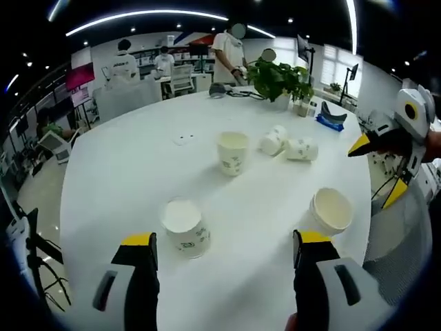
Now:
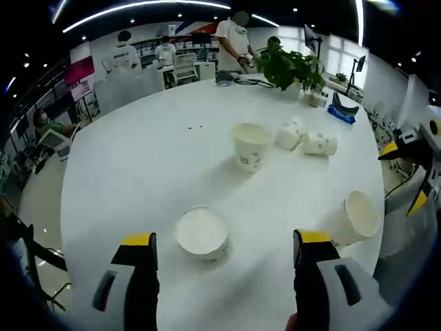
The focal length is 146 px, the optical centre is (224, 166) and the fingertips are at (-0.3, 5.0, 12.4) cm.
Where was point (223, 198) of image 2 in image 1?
[206, 198]
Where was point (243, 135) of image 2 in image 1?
[224, 141]
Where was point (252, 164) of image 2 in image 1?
[233, 168]
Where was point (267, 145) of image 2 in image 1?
[246, 150]
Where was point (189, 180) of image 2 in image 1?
[177, 182]
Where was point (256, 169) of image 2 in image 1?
[238, 173]
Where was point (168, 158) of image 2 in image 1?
[160, 163]
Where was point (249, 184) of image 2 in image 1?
[230, 187]
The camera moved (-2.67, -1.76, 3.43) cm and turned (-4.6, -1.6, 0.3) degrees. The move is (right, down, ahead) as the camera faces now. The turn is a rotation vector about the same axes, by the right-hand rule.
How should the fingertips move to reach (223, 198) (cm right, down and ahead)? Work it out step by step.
Match in image 1: (206, 198)
Lens distortion: small
Corrected for the turn = (206, 198) rotated by (4.6, 1.6, -0.3) degrees = (210, 186)
Disparity in x = 210 − 223 = -13 px
Pixels from centre = 210 − 224 = -14 px
Depth = (focal length × move right − pixels from centre × move ahead) / disparity = (146 × (-2.67) − (-14) × 3.43) / (-13) = (-389.82 − (-48.02)) / (-13) = -341.8 / (-13) = 26.3 cm
Right of the camera = (x − centre x) × depth / focal length = (223 − 224) × 26.3 / 146 = -0.2 cm
Down from the camera = (y − centre y) × depth / focal length = (198 − 166) × 26.3 / 146 = 5.8 cm
From the fingertips = (right, down, depth) − fingertips = (-0.2, 5.8, 26.3) − (-0.3, 5.0, 12.4) = (0.1, 0.8, 13.9) cm
Between the fingers? no
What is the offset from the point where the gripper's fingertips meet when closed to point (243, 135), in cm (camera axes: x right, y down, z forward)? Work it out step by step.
Match in image 1: (224, 141)
Lens distortion: small
Corrected for the turn = (224, 141) rotated by (4.6, 1.6, -0.3) degrees = (228, 129)
Disparity in x = 228 − 243 = -15 px
Pixels from centre = 228 − 224 = 4 px
Depth = (focal length × move right − pixels from centre × move ahead) / disparity = (146 × (-2.67) − 4 × 3.43) / (-15) = (-389.82 − 13.72) / (-15) = -403.54 / (-15) = 26.9 cm
Right of the camera = (x − centre x) × depth / focal length = (243 − 224) × 26.9 / 146 = 3.5 cm
Down from the camera = (y − centre y) × depth / focal length = (135 − 166) × 26.9 / 146 = -5.7 cm
From the fingertips = (right, down, depth) − fingertips = (3.5, -5.7, 26.9) − (-0.3, 5.0, 12.4) = (3.8, -10.7, 14.5) cm
Between the fingers? no
